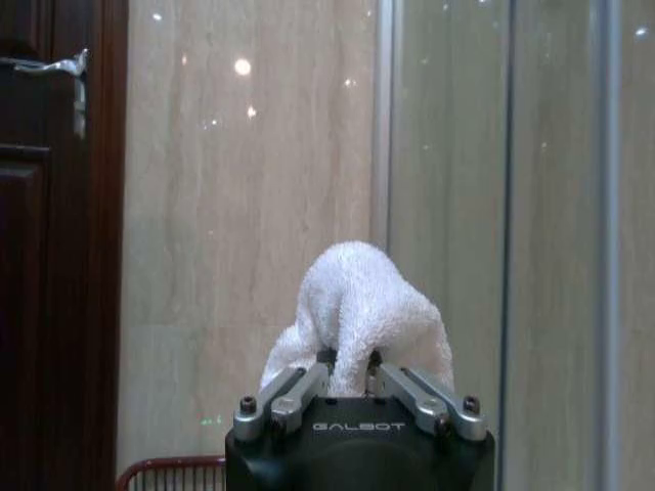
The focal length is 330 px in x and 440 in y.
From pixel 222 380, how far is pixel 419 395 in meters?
0.620

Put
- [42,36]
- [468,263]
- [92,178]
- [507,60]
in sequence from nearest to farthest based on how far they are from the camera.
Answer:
[507,60] → [468,263] → [92,178] → [42,36]

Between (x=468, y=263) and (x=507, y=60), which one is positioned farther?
(x=468, y=263)

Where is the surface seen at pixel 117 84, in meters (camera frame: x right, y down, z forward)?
(-0.410, -0.239, 0.623)

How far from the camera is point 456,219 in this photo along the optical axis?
46.2cm

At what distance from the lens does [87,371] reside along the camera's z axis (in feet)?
2.021

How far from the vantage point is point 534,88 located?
33.2 centimetres

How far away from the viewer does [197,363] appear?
67.0 centimetres

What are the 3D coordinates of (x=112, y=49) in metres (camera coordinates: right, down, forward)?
(-0.420, -0.289, 0.622)

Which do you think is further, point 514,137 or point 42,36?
point 42,36

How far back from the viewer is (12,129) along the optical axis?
69.3cm

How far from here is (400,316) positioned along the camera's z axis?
183 mm

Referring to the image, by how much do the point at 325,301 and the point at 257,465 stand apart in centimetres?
10.1

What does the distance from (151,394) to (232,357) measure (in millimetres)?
165

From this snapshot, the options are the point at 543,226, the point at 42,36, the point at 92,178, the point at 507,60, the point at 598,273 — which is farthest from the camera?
the point at 42,36

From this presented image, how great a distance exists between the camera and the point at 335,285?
20.2 cm

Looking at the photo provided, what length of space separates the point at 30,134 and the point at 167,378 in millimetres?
496

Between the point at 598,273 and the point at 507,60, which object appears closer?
the point at 598,273

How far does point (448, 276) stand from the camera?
0.483 m

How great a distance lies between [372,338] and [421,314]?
3.5cm

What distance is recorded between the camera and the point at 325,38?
2.357 ft

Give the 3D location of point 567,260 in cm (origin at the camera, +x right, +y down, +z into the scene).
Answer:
(21.4, 0.6, 29.7)

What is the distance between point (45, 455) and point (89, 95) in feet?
1.939
